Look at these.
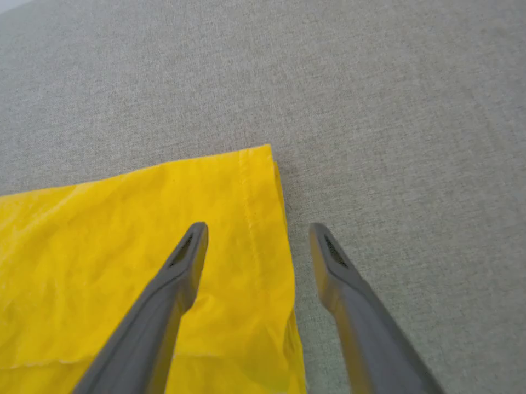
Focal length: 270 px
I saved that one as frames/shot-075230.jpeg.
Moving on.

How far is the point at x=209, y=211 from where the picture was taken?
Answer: roughly 13.1 centimetres
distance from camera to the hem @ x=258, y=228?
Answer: roughly 12.7 centimetres
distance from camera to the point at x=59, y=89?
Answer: roughly 19.1 centimetres
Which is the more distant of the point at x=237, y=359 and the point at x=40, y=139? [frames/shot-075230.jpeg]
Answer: the point at x=40, y=139
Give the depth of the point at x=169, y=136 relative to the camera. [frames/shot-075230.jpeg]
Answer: roughly 15.9 centimetres
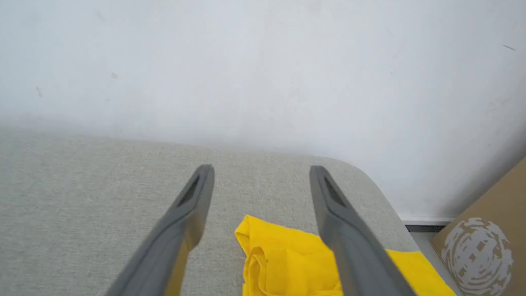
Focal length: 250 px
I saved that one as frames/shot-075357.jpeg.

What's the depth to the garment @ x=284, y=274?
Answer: roughly 20.9 centimetres
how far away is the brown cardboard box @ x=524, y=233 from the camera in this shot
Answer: roughly 56.9 centimetres
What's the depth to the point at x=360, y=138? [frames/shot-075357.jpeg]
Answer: roughly 53.9 centimetres
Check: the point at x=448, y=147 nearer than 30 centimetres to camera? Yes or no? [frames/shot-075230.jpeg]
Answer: yes
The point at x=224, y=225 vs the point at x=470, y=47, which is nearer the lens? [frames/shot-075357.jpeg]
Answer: the point at x=224, y=225
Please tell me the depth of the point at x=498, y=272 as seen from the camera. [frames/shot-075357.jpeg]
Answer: roughly 61.0 centimetres
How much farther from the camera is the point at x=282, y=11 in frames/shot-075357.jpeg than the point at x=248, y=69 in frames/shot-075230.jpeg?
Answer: 20.2 centimetres
